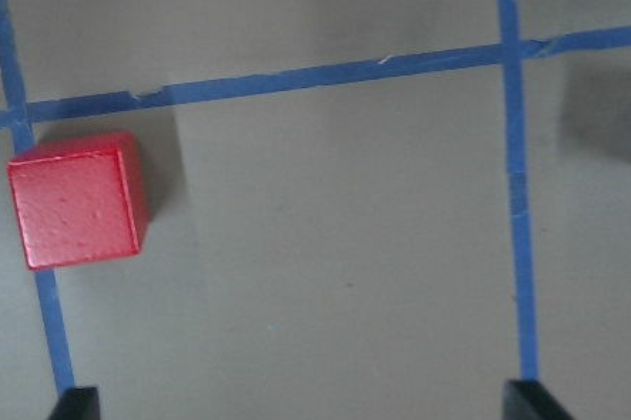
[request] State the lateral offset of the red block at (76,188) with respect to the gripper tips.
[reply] 8.4 centimetres to the left.
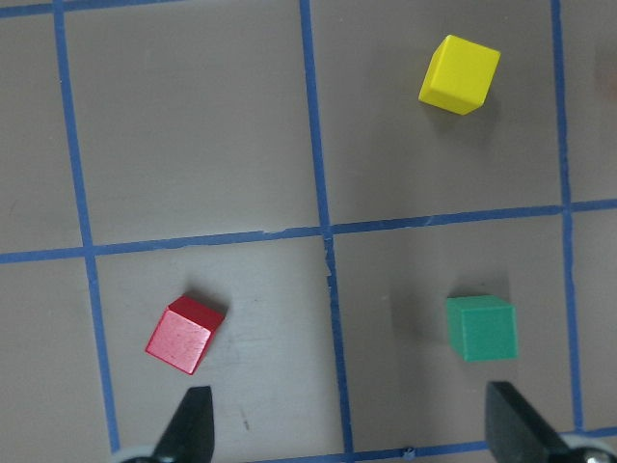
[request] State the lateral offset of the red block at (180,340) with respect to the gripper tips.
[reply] 12.9 centimetres to the left.
